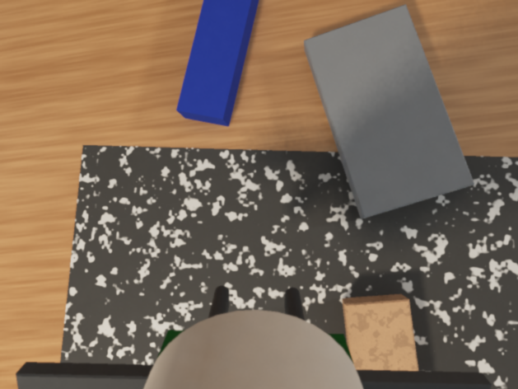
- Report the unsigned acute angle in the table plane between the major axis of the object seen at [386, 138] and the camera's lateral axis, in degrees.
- 73 degrees
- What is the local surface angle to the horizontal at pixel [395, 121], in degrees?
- 0 degrees
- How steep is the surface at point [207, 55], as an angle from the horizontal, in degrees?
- 0 degrees
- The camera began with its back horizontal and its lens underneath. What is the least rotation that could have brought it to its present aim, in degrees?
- 11 degrees
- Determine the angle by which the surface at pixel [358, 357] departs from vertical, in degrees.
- 90 degrees
